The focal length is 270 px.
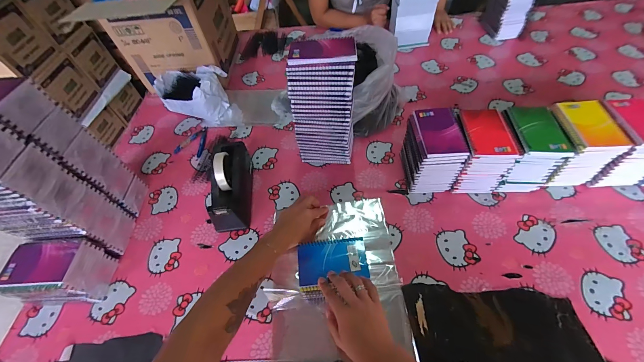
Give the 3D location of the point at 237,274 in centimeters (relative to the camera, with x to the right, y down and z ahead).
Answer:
(-12.9, 14.2, 41.4)

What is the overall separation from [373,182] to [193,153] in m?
0.527

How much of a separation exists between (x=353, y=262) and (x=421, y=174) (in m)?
0.239

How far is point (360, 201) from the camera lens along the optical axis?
2.153 feet

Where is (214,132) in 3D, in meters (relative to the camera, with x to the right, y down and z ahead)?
(-0.334, -0.151, 0.844)

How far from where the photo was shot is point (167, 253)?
619 mm

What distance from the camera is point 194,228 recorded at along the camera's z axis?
2.137 ft

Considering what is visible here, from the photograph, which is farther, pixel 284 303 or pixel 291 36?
pixel 291 36

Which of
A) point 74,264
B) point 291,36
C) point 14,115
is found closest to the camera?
point 14,115

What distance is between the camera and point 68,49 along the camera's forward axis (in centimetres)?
180.1

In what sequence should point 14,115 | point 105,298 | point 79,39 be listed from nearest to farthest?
point 14,115, point 105,298, point 79,39

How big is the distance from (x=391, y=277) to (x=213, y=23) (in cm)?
94.1

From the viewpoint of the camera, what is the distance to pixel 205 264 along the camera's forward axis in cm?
59.9

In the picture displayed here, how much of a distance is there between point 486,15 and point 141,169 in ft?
4.302

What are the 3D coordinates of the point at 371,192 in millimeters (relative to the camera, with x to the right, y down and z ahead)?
(122, 29, 669)

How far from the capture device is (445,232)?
596mm

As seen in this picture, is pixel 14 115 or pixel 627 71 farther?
pixel 627 71

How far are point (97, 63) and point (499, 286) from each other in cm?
269.1

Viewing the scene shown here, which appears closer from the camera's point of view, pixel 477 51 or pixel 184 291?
pixel 184 291

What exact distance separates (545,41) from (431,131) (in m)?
0.850

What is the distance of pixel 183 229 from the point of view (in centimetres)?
65.1

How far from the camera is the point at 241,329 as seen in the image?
0.518 meters

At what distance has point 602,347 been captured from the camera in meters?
0.460
